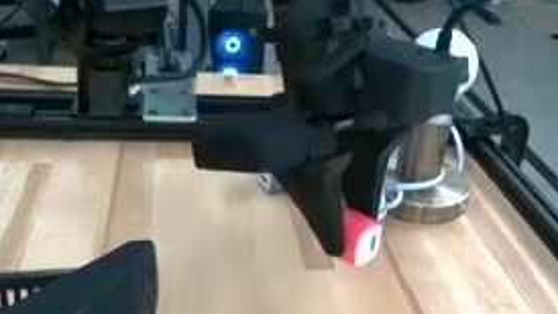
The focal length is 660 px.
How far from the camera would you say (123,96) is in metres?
0.63

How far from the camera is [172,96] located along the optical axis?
26.65 inches

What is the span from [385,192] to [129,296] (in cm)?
46.7

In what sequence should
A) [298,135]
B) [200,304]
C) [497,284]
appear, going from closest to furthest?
[298,135] < [200,304] < [497,284]

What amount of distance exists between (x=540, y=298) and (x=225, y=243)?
23.7 centimetres

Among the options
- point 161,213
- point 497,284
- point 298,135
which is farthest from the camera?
point 161,213

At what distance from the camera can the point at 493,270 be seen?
19.80 inches

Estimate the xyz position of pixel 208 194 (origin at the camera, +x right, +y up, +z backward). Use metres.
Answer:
(-0.058, -0.032, -0.570)

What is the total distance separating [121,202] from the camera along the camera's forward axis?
0.55 metres

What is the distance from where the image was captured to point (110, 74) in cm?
61.6

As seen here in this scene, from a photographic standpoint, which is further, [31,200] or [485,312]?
[31,200]

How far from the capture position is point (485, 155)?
2.146 feet

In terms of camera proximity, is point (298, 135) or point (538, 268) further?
point (538, 268)

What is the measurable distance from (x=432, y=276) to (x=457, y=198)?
0.10m

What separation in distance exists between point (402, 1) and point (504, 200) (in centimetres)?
31.7

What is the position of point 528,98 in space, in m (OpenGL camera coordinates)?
(1.285, 0.298, -3.357)

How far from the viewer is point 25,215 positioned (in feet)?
1.70

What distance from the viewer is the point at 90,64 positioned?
0.61m

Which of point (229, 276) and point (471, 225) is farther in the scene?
point (471, 225)

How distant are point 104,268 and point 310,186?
314 millimetres

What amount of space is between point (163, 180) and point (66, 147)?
10.5 cm

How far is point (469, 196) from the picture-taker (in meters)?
0.60

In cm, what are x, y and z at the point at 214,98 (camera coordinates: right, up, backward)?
(-6.8, 6.2, -72.6)
